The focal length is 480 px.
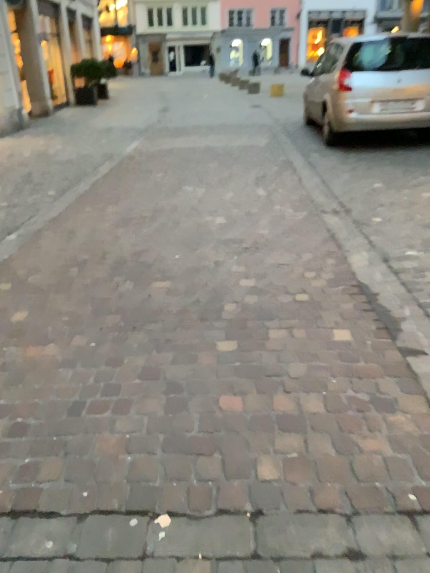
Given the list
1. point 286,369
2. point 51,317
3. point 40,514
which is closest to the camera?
point 40,514

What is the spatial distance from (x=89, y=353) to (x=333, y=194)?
130 inches

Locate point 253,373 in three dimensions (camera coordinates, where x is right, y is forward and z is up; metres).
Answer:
(0.18, 2.17, -0.43)

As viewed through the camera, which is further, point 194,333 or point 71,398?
point 194,333

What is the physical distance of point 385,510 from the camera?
4.88 feet

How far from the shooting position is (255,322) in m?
2.60

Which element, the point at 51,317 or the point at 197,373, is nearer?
the point at 197,373

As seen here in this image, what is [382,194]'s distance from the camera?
478cm

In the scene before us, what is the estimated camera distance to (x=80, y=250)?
12.5 ft

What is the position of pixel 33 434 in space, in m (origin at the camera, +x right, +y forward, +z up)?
(-0.71, 1.86, -0.60)

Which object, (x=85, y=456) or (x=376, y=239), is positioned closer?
(x=85, y=456)

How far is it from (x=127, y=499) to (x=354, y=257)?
2448 millimetres

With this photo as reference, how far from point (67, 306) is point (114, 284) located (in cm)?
37

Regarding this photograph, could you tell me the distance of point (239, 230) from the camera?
4.04 meters

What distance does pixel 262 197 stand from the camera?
4797 millimetres

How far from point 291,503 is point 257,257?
2.15 meters

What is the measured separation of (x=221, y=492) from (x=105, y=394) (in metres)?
0.74

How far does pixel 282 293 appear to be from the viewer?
9.62 feet

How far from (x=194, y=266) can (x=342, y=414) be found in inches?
68.4

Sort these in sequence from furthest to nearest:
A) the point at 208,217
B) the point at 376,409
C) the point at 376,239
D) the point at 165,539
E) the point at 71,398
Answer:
1. the point at 208,217
2. the point at 376,239
3. the point at 71,398
4. the point at 376,409
5. the point at 165,539

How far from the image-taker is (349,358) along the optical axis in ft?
7.43

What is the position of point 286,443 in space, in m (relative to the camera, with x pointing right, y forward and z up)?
(0.27, 1.75, -0.60)

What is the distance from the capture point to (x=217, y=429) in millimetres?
1833
